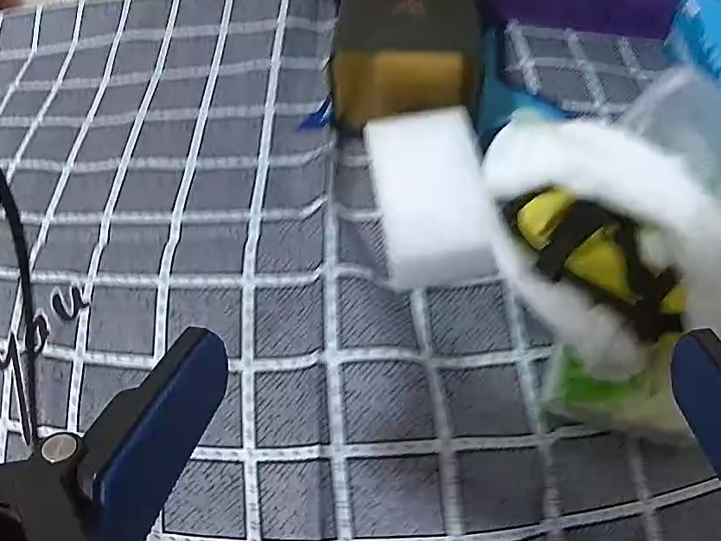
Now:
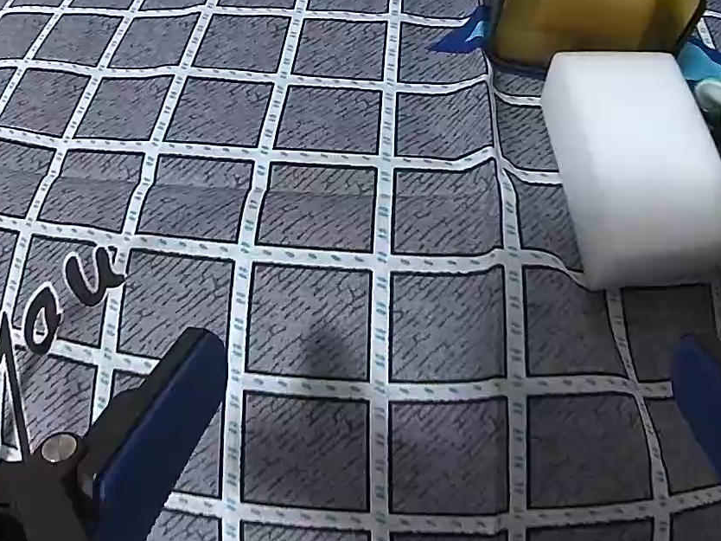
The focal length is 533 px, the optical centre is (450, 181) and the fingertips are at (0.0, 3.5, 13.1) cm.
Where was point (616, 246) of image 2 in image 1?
[401, 257]
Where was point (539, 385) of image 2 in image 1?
[347, 355]
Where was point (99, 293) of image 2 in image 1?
[74, 315]
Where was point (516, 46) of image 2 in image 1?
[359, 118]
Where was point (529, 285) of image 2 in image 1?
[341, 288]
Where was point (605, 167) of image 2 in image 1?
[393, 201]
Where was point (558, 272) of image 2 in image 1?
[362, 279]
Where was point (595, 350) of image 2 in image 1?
[391, 331]
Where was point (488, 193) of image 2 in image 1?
[320, 228]
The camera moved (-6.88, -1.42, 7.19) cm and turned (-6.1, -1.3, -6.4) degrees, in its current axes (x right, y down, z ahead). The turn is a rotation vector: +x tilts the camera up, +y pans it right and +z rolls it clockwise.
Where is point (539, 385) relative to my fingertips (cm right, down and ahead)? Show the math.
Match in image 1: (347, 355)
Lens distortion: small
With the camera's turn undone = (347, 355) rotated by (6.1, 1.3, 6.4) degrees = (347, 282)
Shift in x = 347 - 539 = -192 px
Pixels from centre = 347 - 450 = -103 px
Depth = (focal length * move right - pixels from centre * move ahead) / shift = (533 * (-6.88) - (-103) * 7.19) / (-192) = (-3667.04 - (-740.57)) / (-192) = -2926.47 / (-192) = 15.2 cm
Right of the camera ≈ 2.7 cm
Down from the camera ≈ 6.2 cm
Offset = (right, down, depth) - fingertips = (2.7, 6.2, 15.2) - (0.0, 3.5, 13.1) = (2.7, 2.7, 2.1) cm
Between the fingers? no
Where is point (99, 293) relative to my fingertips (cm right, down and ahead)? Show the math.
Match in image 1: (74, 315)
Lens distortion: too large to triangulate
Depth by eye ≈ 14.0 cm
Right of the camera ≈ -11.2 cm
Down from the camera ≈ 3.6 cm
Offset = (right, down, depth) - fingertips = (-11.2, 3.6, 14.0) - (0.0, 3.5, 13.1) = (-11.2, 0.1, 0.9) cm
Between the fingers? no
